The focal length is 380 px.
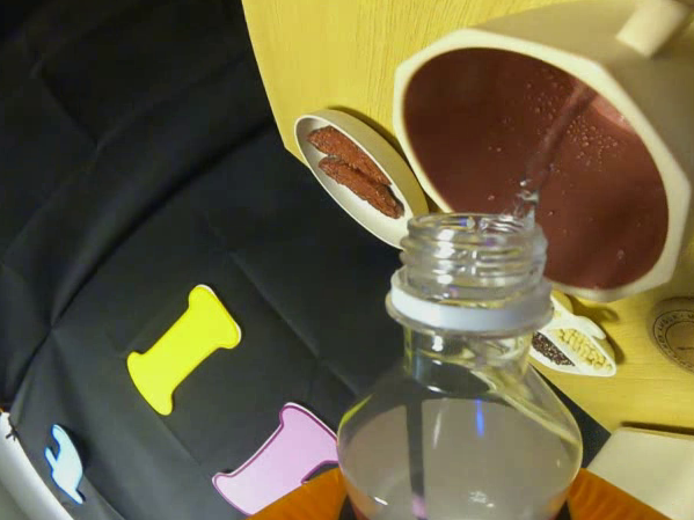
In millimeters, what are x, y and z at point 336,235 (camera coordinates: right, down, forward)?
(-22, -54, 733)

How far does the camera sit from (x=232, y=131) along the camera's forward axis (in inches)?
33.67

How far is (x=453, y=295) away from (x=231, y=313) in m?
0.70

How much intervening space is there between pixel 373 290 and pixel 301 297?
0.14m

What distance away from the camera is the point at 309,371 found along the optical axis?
25.39 inches

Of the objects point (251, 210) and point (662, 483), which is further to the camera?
point (251, 210)

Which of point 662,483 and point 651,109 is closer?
point 651,109

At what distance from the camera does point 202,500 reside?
0.60m

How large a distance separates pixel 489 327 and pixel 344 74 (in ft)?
1.11

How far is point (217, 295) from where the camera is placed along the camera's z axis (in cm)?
74.3

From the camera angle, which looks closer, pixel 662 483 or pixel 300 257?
pixel 662 483

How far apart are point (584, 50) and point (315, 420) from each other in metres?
0.67

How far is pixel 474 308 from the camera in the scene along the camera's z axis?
0.238ft

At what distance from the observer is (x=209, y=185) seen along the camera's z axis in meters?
0.86

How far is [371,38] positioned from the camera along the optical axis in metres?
0.25

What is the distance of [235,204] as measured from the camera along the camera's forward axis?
82.0cm

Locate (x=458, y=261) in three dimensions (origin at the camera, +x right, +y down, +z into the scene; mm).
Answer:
(22, 0, 75)

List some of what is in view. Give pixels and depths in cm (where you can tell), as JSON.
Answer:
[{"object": "pale box", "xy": [674, 471], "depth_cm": 19.4}, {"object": "thin stream", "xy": [545, 163]}, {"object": "dish", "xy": [357, 174], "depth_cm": 42.7}, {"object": "bottle", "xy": [459, 419], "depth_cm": 7.4}]
